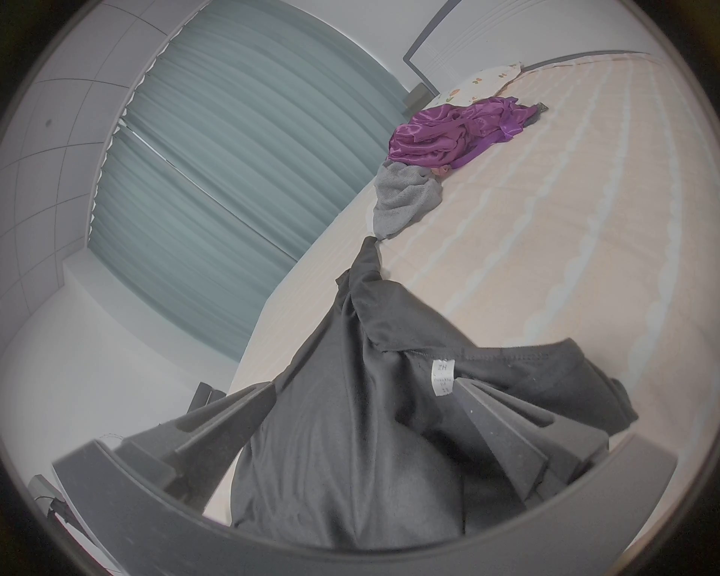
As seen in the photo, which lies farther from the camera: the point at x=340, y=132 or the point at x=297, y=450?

the point at x=340, y=132

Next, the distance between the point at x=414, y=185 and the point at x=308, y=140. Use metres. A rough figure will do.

approx. 1.4 m

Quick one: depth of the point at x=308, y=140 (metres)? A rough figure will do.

approx. 1.2 m

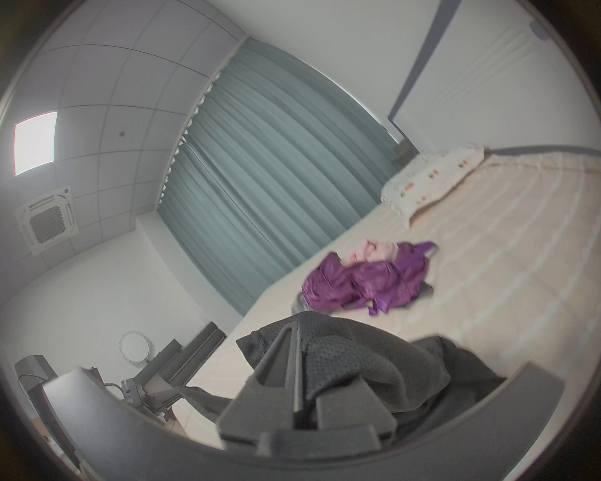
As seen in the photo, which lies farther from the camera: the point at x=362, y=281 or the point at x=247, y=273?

the point at x=247, y=273

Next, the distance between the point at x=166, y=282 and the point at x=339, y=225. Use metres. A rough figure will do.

approx. 3.0 m

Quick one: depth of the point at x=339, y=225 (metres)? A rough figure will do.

approx. 1.6 m

